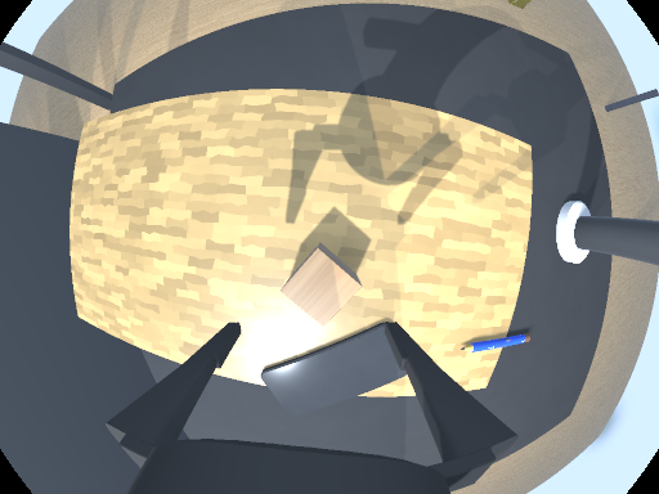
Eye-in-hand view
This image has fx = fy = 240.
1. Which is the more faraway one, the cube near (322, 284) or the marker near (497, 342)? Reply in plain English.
The marker, it's more distant.
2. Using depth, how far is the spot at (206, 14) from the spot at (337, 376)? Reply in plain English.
Estimated: 172.1 cm.
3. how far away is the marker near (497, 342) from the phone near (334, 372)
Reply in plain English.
I'd say 20.5 cm.
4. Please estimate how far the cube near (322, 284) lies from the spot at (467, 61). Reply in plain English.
It comes to 32.2 cm.
